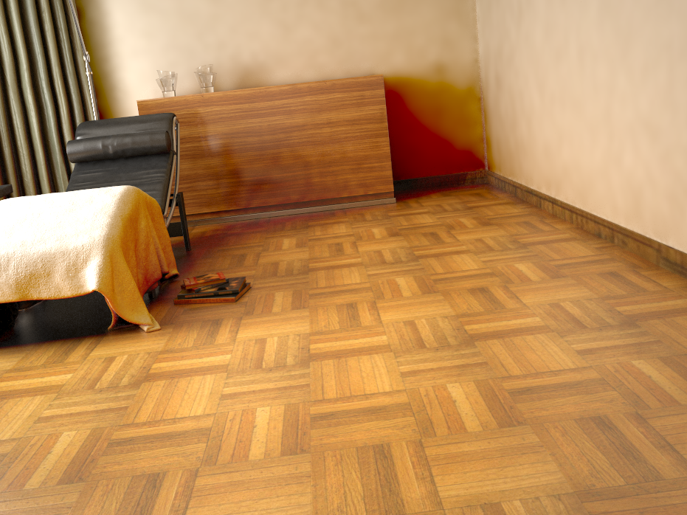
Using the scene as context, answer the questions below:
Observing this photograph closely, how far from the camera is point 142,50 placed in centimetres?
464

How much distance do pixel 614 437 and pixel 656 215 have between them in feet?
4.56

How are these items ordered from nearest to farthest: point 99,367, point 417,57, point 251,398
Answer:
point 251,398 → point 99,367 → point 417,57

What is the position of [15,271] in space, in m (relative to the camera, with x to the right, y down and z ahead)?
(-1.20, 0.05, 2.41)

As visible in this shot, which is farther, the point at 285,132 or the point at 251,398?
the point at 285,132

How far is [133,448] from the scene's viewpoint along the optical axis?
1.68 meters

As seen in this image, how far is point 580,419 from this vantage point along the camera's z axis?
1582mm

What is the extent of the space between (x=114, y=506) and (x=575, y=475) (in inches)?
38.3

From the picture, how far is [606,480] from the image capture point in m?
1.35

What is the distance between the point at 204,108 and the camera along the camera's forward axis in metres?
4.34

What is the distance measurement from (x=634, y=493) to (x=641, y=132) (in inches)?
68.4

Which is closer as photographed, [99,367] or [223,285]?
[99,367]

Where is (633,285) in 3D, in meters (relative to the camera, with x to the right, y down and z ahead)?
(1.07, 0.10, 2.43)

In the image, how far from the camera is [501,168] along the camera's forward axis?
4623 mm

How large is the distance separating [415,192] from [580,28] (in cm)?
206

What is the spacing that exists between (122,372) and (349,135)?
269cm

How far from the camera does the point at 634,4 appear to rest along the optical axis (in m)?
2.50

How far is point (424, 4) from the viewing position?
467 centimetres

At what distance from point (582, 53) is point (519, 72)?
0.95 meters

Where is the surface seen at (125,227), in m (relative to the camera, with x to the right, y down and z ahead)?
(-0.87, -0.12, 2.61)

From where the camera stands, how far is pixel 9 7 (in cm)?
407

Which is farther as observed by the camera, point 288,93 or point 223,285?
point 288,93

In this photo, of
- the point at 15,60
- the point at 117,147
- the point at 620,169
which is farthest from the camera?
the point at 15,60
